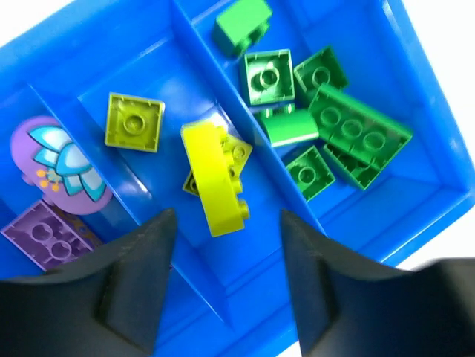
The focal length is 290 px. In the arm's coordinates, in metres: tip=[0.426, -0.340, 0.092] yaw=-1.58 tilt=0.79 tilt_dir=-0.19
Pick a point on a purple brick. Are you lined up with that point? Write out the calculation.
Purple brick: at (40, 233)
Where the gripper would land if lowered vertically: (223, 208)
Offset right in the picture ≈ -0.113 m
Offset up in the picture ≈ -0.019 m
Picture right, in the arm's axes = (cos(yaw), sin(yaw)) = (cos(-1.58), sin(-1.58)) = (-0.009, -1.000)
Picture up, in the arm's axes = (-sin(yaw), cos(yaw)) = (1.000, -0.009)
Move = offset right × picture right + offset up × picture up = -0.113 × (-0.009, -1.000) + (-0.019) × (1.000, -0.009) = (-0.018, 0.113) m
Target = tip + move = (0.426, -0.340) + (-0.018, 0.113) = (0.408, -0.227) m
Length of the move = √((-0.018)² + 0.113²) = 0.114 m
Lined up (within 0.02 m)? 0.114 ≥ 0.02, so no
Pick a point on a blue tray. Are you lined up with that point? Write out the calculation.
Blue tray: at (151, 48)
Where the gripper would land if lowered vertically: (223, 208)
Offset right in the picture ≈ -0.041 m
Offset up in the picture ≈ 0.101 m
Picture right, in the arm's axes = (cos(yaw), sin(yaw)) = (cos(-1.58), sin(-1.58)) = (-0.009, -1.000)
Picture up, in the arm's axes = (-sin(yaw), cos(yaw)) = (1.000, -0.009)
Move = offset right × picture right + offset up × picture up = -0.041 × (-0.009, -1.000) + 0.101 × (1.000, -0.009) = (0.101, 0.040) m
Target = tip + move = (0.426, -0.340) + (0.101, 0.040) = (0.527, -0.300) m
Length of the move = √(0.101² + 0.040²) = 0.109 m
Lined up (within 0.02 m)? 0.109 ≥ 0.02, so no
